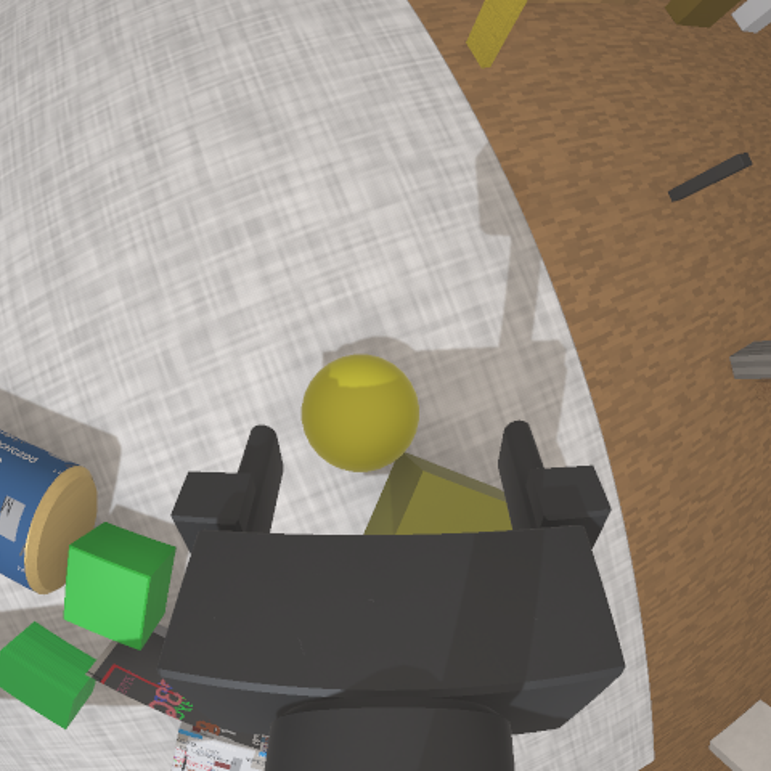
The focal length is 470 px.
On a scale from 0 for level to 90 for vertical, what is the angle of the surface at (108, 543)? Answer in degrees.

90 deg

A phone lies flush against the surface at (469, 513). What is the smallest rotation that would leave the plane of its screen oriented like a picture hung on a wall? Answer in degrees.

90 deg

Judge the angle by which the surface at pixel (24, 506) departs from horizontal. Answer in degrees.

32 deg

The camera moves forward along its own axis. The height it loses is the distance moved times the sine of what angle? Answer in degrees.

83 deg

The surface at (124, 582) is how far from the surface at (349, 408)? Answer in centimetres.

14 cm

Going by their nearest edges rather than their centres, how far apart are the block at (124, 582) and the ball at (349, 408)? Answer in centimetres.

10 cm

